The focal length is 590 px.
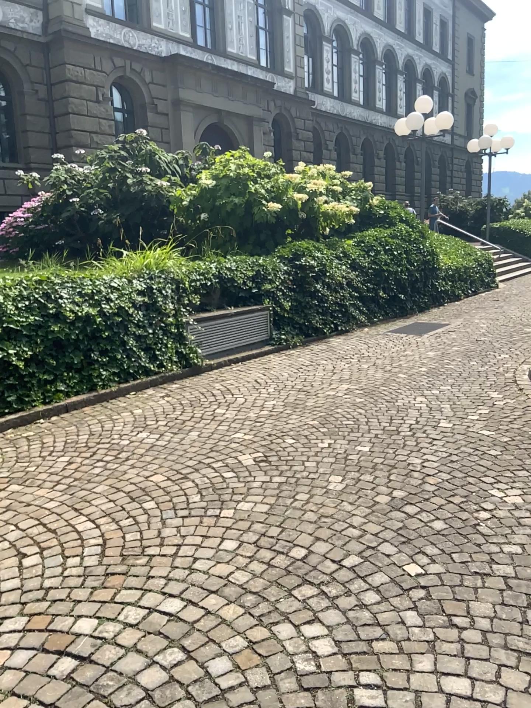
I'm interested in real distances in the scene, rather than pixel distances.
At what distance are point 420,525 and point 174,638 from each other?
1421 millimetres

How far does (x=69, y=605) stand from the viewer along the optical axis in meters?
2.47

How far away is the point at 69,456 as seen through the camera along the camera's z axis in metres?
4.38

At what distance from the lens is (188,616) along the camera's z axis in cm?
239

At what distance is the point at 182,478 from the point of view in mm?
3836

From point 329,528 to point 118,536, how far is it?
3.59 ft

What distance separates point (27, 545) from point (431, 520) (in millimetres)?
2090

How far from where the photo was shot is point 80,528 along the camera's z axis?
3146 millimetres

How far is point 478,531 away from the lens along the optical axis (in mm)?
2984

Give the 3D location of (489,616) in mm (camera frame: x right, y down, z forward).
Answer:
(896, 1076, 2340)

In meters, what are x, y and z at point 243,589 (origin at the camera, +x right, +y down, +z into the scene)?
(-0.09, 1.06, 2.58)

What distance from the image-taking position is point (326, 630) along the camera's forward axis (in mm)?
2297

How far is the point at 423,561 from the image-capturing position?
2736mm

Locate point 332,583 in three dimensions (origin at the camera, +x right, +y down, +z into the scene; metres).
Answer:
(0.30, 1.05, 2.61)

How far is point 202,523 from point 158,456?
1213 mm

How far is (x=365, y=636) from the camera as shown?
226cm
